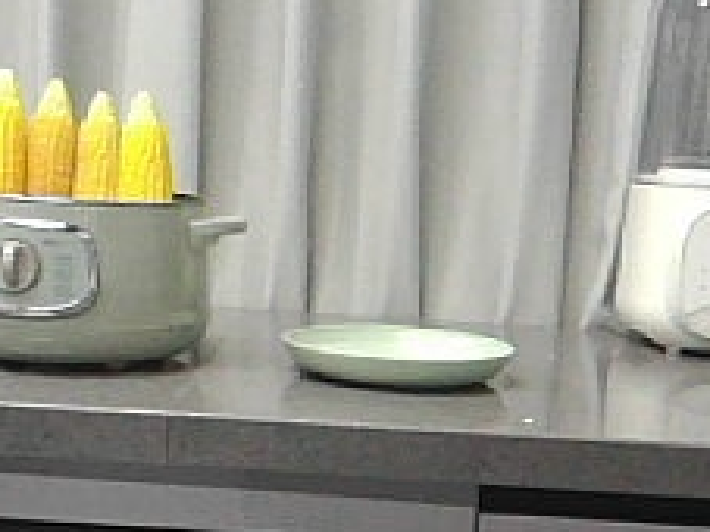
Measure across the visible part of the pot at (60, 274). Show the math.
Actual size: about 12.4 cm
Edge pixels: (56, 363), (64, 200)
Size in pixels = sqrt((64 - 56)^2 + (363 - 200)^2) = 163 px
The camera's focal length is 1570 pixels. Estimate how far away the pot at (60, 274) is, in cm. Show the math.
Depth = focal length * actual size / size in pixels = 1570 * 12.4 / 163 = 119.4 cm
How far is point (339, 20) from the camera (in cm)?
168.9
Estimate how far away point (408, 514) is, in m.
1.139
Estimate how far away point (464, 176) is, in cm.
172.5
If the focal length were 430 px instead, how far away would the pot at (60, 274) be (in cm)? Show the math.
Depth = focal length * actual size / size in pixels = 430 * 12.4 / 163 = 32.7 cm
